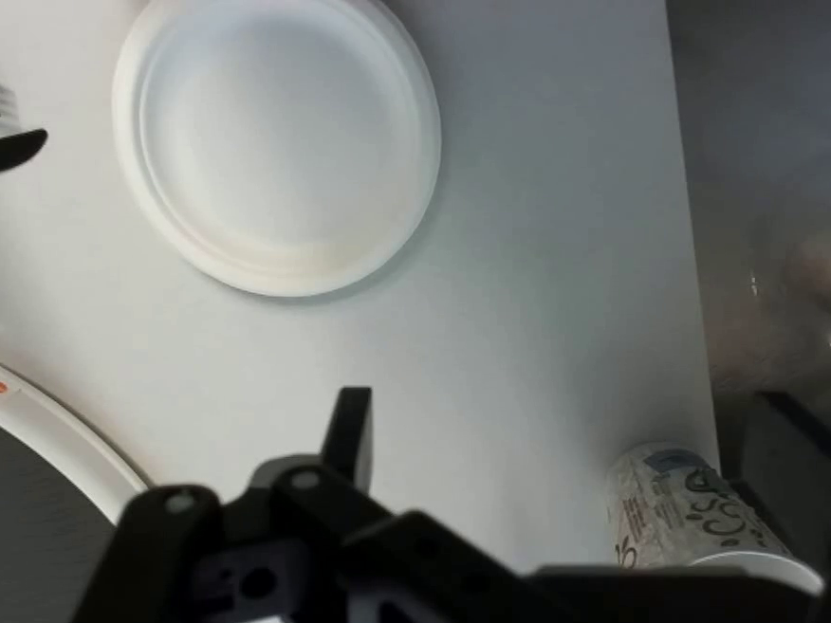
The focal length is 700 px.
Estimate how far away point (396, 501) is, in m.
0.41
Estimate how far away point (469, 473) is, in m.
0.40
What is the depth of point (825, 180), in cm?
50.0
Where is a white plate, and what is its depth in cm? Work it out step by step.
Position in the image: (275, 105)
Edge pixels: (118, 147), (439, 147)
Apparent size = 439 - 118 = 321 px
Actual size ~ 15.3 cm
Depth = focal length * actual size / apparent size = 700 * 15.3 / 321 = 33.4 cm
